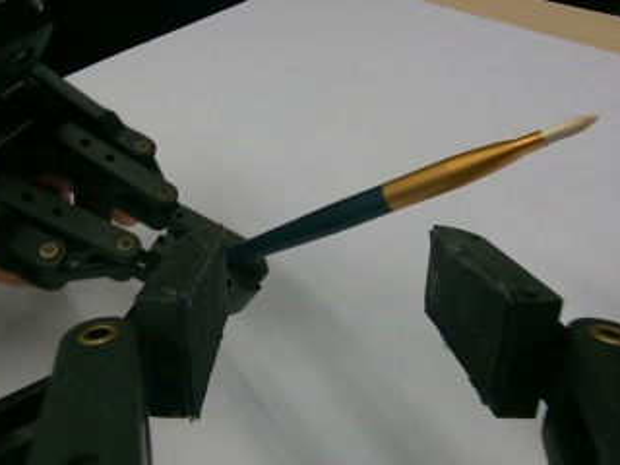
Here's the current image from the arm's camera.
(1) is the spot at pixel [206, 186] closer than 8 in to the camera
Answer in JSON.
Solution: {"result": false}
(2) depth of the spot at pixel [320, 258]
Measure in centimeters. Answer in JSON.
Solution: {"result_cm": 22.8}
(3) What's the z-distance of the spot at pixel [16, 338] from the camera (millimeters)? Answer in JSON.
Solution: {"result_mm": 220}
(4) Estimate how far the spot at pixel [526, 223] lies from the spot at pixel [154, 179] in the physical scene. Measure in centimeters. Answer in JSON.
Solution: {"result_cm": 18.6}
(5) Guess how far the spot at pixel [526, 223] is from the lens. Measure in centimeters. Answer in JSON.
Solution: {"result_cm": 22.5}
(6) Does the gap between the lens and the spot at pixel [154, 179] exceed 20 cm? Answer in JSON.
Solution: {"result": false}
